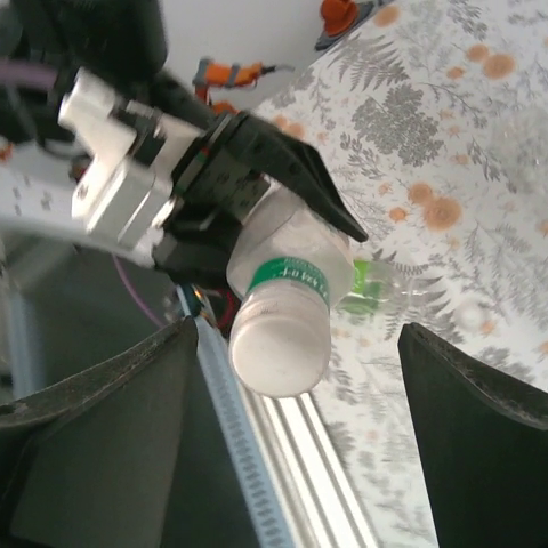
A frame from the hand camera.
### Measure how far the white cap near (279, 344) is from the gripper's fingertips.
1 inch

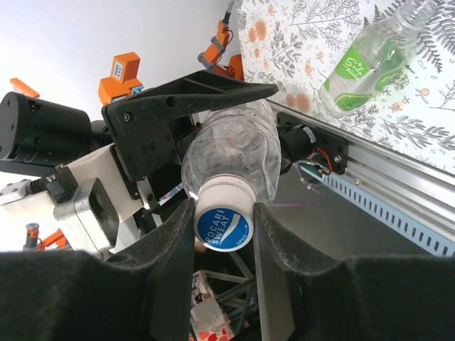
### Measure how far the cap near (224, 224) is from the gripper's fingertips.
1 inch

